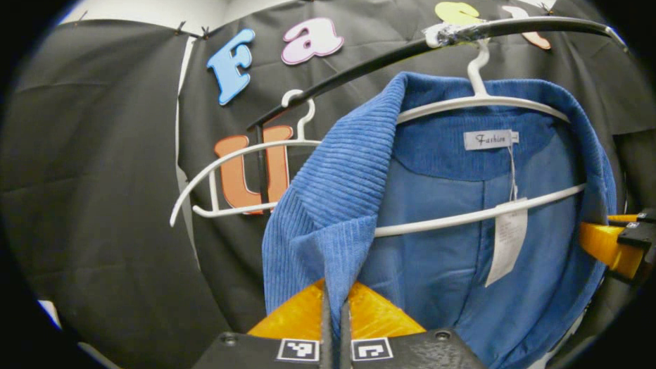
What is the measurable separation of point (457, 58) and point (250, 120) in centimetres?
70.4

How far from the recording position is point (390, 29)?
542mm

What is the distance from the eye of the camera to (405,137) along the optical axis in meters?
0.15

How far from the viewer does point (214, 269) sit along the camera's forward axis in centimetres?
73.3

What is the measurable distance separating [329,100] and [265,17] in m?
0.58

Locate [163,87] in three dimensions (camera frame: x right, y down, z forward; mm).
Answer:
(-667, -436, 642)

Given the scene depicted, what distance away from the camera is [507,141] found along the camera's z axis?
0.13 metres

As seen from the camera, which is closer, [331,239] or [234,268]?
[331,239]

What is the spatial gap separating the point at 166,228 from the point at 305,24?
0.96 m

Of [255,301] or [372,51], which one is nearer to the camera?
[372,51]

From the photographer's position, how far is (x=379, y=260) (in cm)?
14.2

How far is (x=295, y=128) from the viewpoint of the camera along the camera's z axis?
64.6cm

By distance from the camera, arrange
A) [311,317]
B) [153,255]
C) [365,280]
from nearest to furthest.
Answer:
[311,317] → [365,280] → [153,255]

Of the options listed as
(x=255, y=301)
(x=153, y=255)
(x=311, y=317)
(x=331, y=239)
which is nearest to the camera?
(x=311, y=317)

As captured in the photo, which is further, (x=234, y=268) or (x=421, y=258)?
(x=234, y=268)

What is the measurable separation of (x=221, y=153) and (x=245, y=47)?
481 millimetres

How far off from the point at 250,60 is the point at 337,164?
799 millimetres

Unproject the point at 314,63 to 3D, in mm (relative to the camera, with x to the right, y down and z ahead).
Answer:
(-47, -435, 620)

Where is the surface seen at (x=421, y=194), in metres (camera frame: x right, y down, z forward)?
(0.069, 0.009, 0.155)

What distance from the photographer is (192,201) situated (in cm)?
74.8

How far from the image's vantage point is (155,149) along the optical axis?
62.9 cm

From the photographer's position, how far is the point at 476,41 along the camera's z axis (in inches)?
4.66

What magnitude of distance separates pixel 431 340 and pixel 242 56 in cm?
94.5
